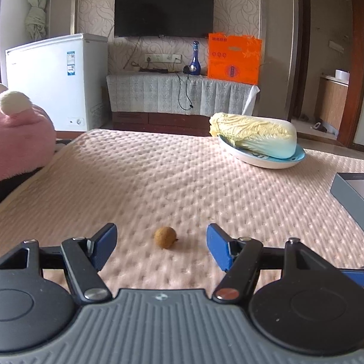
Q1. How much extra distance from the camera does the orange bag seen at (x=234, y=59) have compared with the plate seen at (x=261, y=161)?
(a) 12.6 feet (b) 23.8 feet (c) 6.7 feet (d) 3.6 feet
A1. (d)

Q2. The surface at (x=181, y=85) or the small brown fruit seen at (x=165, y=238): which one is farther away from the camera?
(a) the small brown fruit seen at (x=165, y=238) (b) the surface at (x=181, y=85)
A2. (b)

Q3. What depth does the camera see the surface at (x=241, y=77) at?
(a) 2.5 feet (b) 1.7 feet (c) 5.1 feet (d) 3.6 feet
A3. (c)

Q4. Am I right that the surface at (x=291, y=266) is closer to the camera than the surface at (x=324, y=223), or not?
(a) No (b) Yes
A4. (b)

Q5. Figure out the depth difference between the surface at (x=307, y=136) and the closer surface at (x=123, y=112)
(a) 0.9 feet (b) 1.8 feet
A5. (b)

